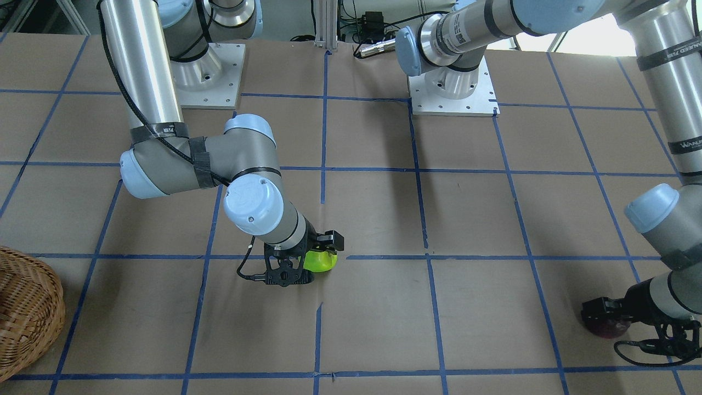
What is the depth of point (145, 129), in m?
0.542
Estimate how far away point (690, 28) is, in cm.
56.7
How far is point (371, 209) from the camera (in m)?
0.916
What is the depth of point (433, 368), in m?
0.747
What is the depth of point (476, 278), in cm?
84.4
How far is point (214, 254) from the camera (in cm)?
84.7
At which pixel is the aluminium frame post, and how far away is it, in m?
(326, 37), 1.160 m
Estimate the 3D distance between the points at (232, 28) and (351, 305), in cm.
71.0
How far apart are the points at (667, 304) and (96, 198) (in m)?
1.150
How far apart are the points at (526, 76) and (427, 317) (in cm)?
82.0
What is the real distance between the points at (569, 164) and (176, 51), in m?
1.056
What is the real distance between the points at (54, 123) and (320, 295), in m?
0.839
